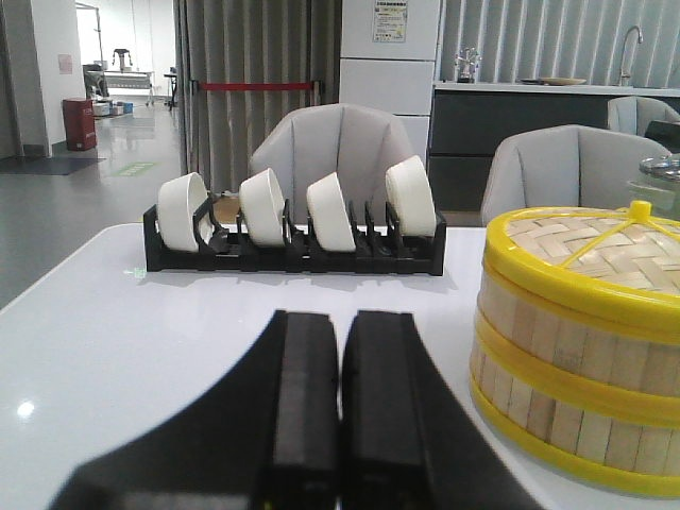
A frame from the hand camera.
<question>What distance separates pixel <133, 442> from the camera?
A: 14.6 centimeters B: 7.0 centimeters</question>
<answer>B: 7.0 centimeters</answer>
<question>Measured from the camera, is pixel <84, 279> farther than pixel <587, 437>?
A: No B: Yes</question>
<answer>B: Yes</answer>
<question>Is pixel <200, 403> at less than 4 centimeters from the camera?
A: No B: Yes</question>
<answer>A: No</answer>
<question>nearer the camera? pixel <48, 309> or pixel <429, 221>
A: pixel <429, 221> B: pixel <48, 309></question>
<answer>B: pixel <48, 309></answer>
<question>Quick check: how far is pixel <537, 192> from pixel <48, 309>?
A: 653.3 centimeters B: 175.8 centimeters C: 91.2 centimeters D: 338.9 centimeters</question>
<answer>C: 91.2 centimeters</answer>
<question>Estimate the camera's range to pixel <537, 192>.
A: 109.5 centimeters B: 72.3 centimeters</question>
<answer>A: 109.5 centimeters</answer>
